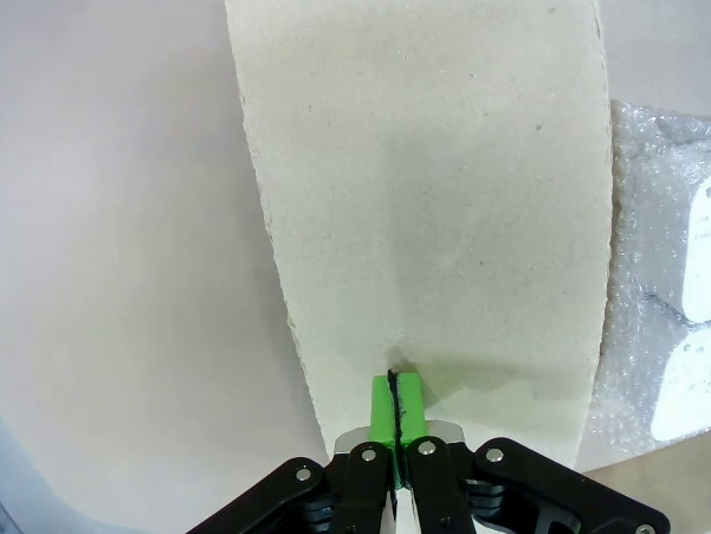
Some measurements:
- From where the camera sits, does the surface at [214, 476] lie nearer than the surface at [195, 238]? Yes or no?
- No.
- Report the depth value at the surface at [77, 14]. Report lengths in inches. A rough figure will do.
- It's 7in away.
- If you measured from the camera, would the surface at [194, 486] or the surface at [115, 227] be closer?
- The surface at [115, 227] is closest.
